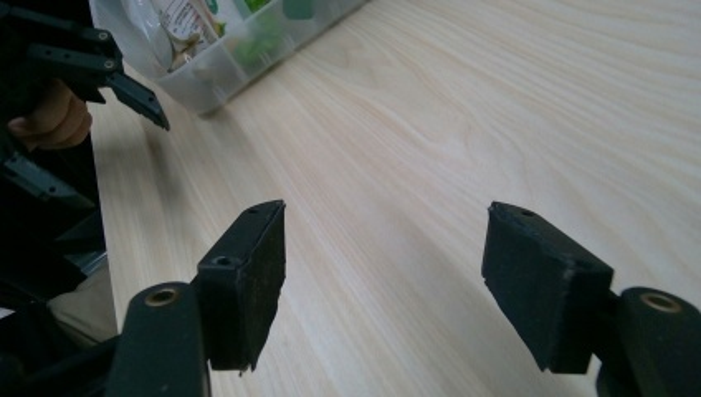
1. I need the actual distance from the spot at pixel <35, 172> to the spot at pixel <615, 305>, not the on-screen one.
approx. 26.4 centimeters
2. Depth to the spot at pixel <305, 123>, please.
approx. 27.3 centimeters
3. What's the camera-distance offset of the spot at pixel <359, 40> beyond the spot at pixel <35, 172>?
approx. 10.6 centimeters
4. Range to the spot at pixel <486, 194>?
approx. 18.9 centimeters
5. What's the camera depth reading for the spot at pixel <228, 338>?
approx. 7.1 centimeters
6. Of the spot at pixel <288, 234> and the spot at pixel <615, 305>, which sits deeper in the scene?
the spot at pixel <288, 234>
7. how far between the spot at pixel <486, 194> and the spot at pixel <228, 338>
approx. 15.5 centimeters
8. The spot at pixel <359, 40> and the spot at pixel <305, 123>: distance?
approx. 9.4 centimeters
